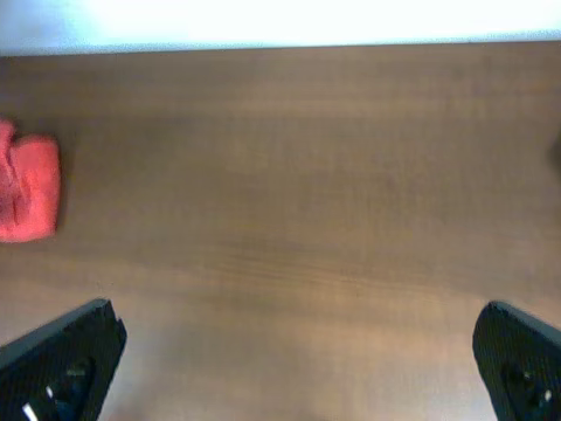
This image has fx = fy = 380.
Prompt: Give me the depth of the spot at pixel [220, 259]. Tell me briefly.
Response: Roughly 0.597m from the viewpoint.

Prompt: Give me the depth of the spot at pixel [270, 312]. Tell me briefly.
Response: Roughly 0.554m from the viewpoint.

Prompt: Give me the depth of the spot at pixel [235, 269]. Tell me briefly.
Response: Roughly 0.586m from the viewpoint.

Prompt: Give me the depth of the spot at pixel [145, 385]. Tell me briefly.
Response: Roughly 0.560m from the viewpoint.

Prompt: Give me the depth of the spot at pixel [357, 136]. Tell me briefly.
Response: Roughly 0.613m from the viewpoint.

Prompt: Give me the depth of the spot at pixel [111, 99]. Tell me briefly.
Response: Roughly 0.749m from the viewpoint.

